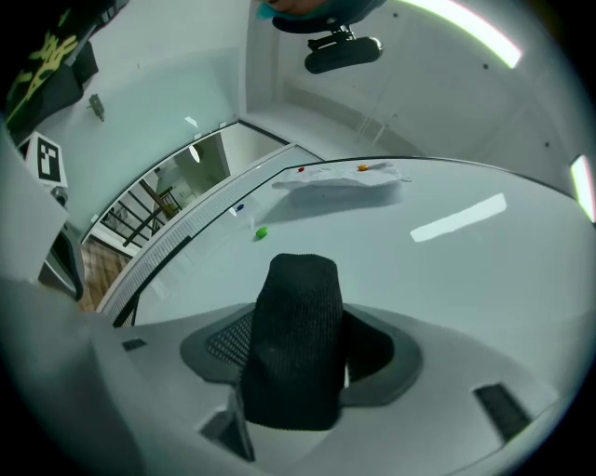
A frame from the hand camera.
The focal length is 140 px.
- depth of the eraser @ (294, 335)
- about 0.081 m
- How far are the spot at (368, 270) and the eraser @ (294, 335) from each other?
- about 0.097 m
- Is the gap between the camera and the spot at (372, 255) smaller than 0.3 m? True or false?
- true
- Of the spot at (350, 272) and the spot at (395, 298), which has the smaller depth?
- the spot at (395, 298)
